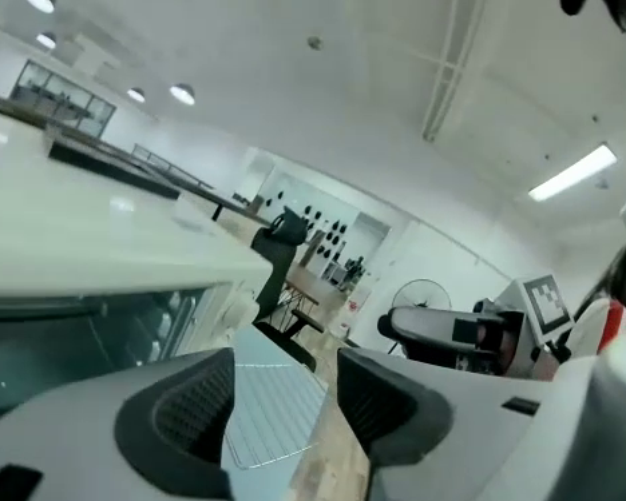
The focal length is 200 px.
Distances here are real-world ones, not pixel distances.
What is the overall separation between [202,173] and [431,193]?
180.84 inches

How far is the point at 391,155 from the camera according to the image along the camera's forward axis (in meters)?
3.025

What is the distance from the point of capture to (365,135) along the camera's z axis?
3092 millimetres

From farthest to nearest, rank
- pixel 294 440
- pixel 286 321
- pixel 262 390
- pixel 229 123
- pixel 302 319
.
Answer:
pixel 229 123 > pixel 286 321 > pixel 302 319 > pixel 262 390 > pixel 294 440

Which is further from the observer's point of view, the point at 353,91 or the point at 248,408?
the point at 353,91

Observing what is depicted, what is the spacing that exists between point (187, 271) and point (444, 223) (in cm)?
347.6

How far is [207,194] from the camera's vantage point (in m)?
0.880

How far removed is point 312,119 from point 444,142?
2.243m

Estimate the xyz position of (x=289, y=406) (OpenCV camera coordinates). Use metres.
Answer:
(-0.042, 0.342, 0.374)

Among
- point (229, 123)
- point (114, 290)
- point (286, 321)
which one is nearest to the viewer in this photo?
point (114, 290)

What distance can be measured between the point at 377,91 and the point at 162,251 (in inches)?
149.27

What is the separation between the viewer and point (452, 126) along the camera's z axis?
239.5 cm

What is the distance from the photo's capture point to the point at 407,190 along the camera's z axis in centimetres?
298.6

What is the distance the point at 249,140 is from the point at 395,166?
106.30 inches

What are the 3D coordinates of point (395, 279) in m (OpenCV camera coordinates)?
(1.302, 0.459, 3.132)

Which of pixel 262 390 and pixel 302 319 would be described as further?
pixel 302 319

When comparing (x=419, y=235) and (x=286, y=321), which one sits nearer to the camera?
(x=286, y=321)

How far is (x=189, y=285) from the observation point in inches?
4.59

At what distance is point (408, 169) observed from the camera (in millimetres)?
2975

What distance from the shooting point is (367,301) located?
3.237 meters

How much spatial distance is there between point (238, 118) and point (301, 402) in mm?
4629

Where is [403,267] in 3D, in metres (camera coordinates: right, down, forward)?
(1.421, 0.269, 3.111)

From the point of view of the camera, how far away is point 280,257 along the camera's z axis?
1.138 meters
